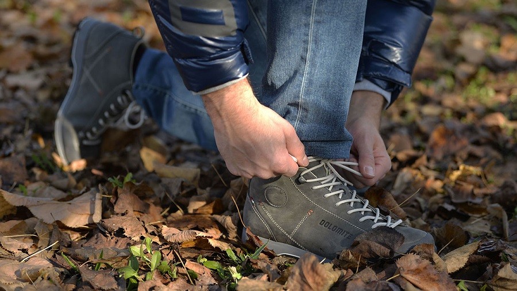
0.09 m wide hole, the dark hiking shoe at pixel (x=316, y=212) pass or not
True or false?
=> false
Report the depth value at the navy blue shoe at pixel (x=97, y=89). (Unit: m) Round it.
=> 1.4 m
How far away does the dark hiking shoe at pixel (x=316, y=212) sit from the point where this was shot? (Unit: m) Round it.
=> 1.0 m
